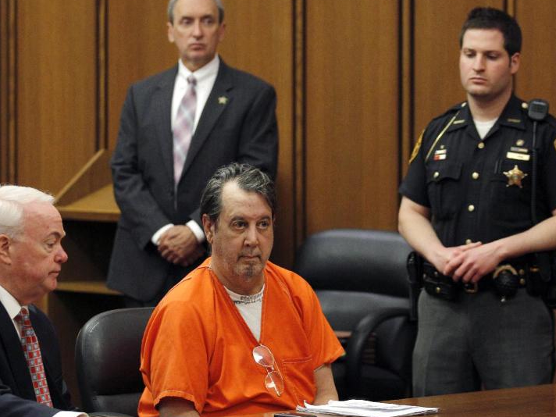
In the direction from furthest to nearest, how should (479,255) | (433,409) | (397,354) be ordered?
(397,354) > (479,255) > (433,409)

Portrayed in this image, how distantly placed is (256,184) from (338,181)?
5.08 metres

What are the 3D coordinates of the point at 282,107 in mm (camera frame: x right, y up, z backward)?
(21, 500, -11581)

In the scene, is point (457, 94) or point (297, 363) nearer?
point (297, 363)

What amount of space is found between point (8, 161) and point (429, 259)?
6403mm

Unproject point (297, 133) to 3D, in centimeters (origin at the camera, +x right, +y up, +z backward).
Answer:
(10, 37, -1150)

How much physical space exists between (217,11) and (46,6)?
12.0ft

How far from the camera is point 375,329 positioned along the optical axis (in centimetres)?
938

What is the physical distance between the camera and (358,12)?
1110 centimetres

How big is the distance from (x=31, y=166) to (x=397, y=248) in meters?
4.35

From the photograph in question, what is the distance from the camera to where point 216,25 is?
9.97 meters

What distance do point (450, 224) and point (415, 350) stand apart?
0.46 metres

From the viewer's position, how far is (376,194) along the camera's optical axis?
437 inches

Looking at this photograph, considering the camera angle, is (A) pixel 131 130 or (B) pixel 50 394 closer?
(B) pixel 50 394

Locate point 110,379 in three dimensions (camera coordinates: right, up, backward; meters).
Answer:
(-0.47, -0.48, -6.57)

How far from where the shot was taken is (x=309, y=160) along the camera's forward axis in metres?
11.5

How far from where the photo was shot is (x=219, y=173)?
20.8ft

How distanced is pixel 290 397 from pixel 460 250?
1.85m

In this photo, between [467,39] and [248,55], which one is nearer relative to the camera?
[467,39]

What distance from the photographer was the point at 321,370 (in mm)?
6365

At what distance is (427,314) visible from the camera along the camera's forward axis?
8.09m

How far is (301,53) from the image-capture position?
11.5 m

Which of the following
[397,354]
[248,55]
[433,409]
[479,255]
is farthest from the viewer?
[248,55]
